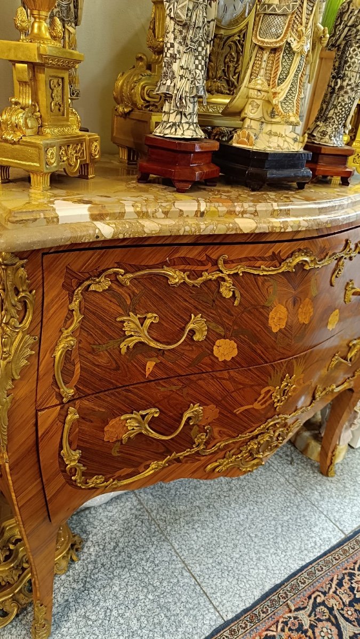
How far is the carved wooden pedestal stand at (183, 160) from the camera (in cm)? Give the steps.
Edges: (138, 168), (219, 168)
Physical size ≈ 14.5 cm
Size in the image = 219 − 138 = 81 px
Focal length ≈ 450 px
Distance from the camera = focal length × physical size ÷ size in the image = 450 × 14.5 ÷ 81 = 80.6 cm
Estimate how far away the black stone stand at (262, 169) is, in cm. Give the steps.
Edges: (212, 161), (311, 171)
Physical size ≈ 19.8 cm
Size in the image = √((311 − 212)² + (171 − 161)²) = 100 px
Distance from the camera = focal length × physical size ÷ size in the image = 450 × 19.8 ÷ 100 = 89.1 cm
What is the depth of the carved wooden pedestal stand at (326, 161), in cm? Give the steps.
Edges: (305, 149), (353, 149)
Physical size ≈ 11.4 cm
Size in the image = 353 − 305 = 48 px
Distance from the camera = focal length × physical size ÷ size in the image = 450 × 11.4 ÷ 48 = 106.9 cm
